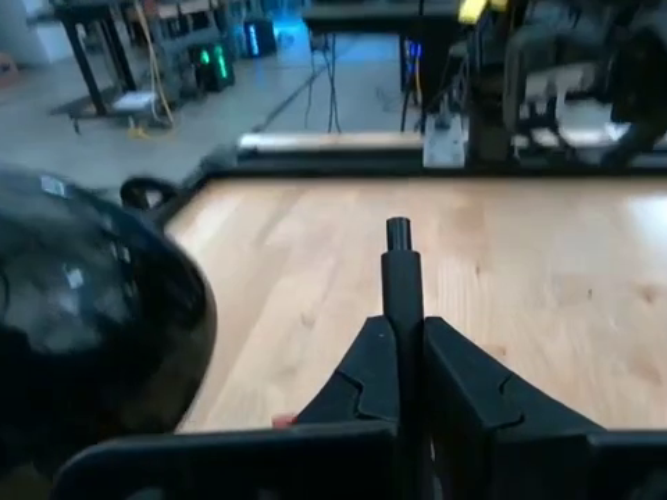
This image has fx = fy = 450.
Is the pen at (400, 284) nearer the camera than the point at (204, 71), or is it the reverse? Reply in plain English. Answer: The pen at (400, 284) is closer to the camera.
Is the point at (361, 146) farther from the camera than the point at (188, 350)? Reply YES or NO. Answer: YES
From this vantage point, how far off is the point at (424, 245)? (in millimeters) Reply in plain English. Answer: About 422 mm from the camera.
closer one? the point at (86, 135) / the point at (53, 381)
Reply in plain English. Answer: The point at (53, 381) is closer to the camera.
